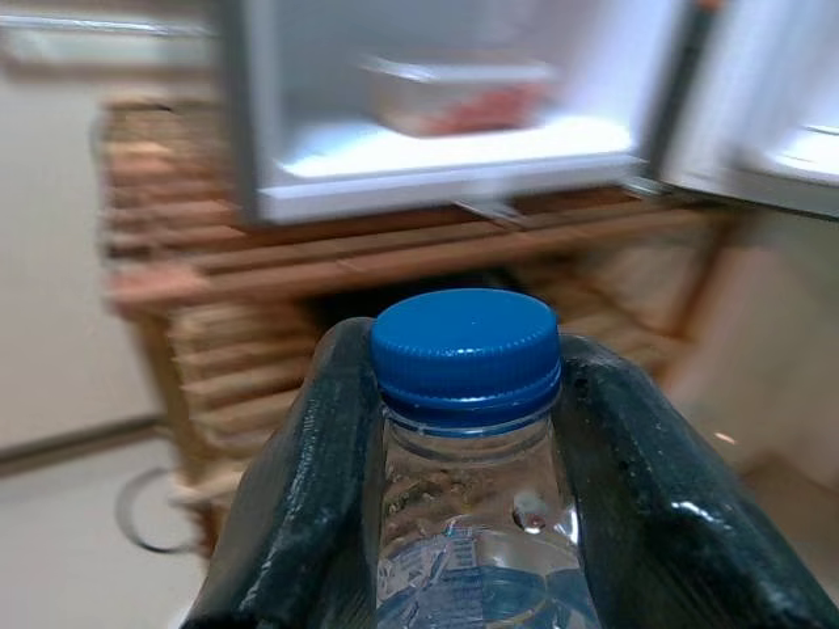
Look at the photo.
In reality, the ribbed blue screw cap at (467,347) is 3 centimeters wide.
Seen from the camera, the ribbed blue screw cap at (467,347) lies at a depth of 7 centimeters.
